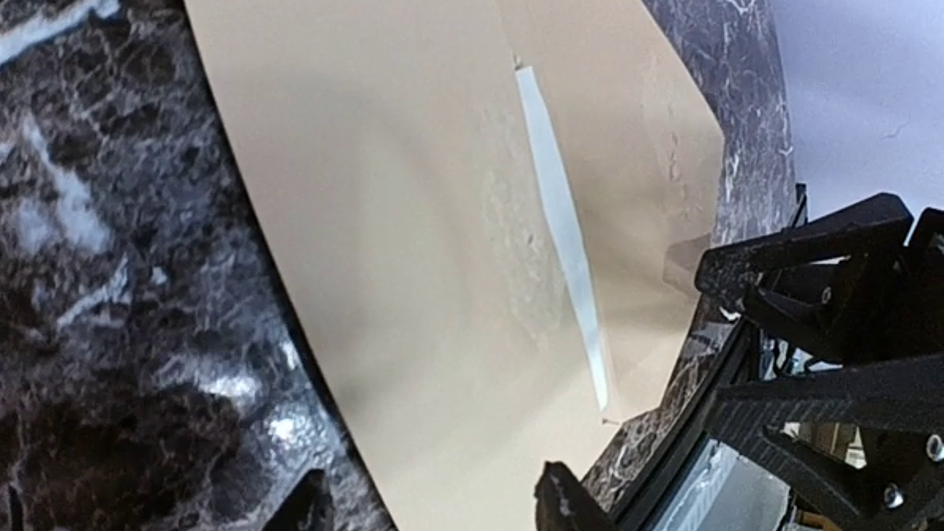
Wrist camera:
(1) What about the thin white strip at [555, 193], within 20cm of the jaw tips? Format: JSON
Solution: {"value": true}
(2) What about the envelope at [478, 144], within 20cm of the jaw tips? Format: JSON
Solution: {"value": true}
